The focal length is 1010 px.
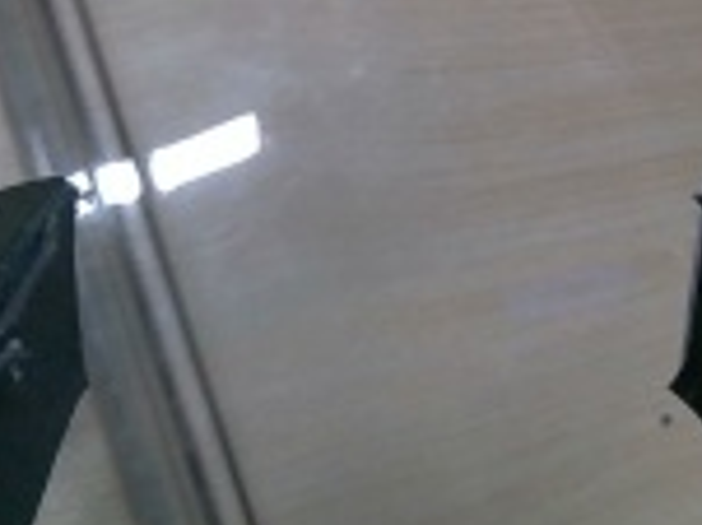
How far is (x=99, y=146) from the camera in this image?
12.1cm

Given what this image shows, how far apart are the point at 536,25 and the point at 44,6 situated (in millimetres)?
76

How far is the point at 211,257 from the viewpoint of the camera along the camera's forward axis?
0.12 meters

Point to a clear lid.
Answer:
[602,62]

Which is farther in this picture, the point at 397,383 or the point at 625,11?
the point at 625,11

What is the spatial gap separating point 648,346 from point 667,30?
0.06 m

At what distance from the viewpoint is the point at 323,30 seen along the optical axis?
139mm

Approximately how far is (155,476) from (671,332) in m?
0.08

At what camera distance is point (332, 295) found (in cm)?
13.1

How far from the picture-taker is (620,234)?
0.15m

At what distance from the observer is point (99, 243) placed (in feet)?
0.39

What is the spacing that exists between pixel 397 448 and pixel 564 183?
0.160ft

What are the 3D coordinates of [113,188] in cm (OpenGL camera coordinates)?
(-2.9, 0.9, -12.1)

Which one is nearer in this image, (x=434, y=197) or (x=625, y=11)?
(x=434, y=197)

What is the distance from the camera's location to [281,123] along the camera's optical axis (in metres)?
0.13

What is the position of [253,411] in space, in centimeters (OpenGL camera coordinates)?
(-1.2, -1.8, -12.2)

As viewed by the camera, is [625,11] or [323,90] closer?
[323,90]

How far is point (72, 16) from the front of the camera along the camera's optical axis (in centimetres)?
12.3
